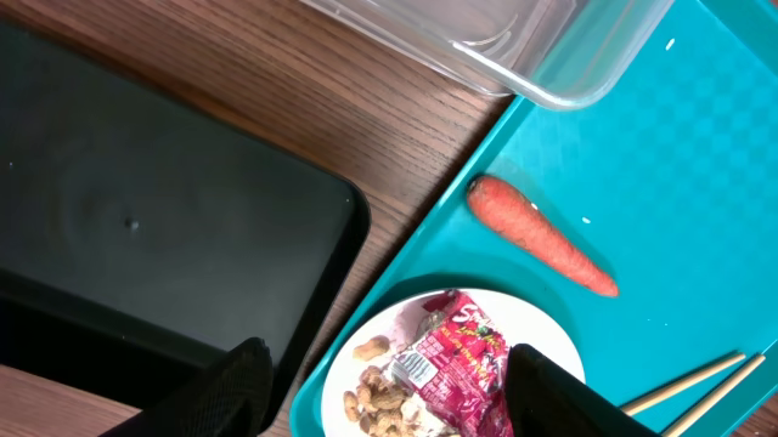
- As seen from the camera, a string stretched from the gripper to the red wrapper would run in which direction, left or right?
[A] right
[B] left
- A
- Someone facing the camera is told to glance toward the teal tray @ (647,169). With 12 o'clock straight ahead, should they glance nearer 3 o'clock or 9 o'clock?
[A] 9 o'clock
[B] 3 o'clock
- A
- Would the plate @ (525,325) be left of centre in a horizontally flipped copy of this image?
[A] no
[B] yes
- B
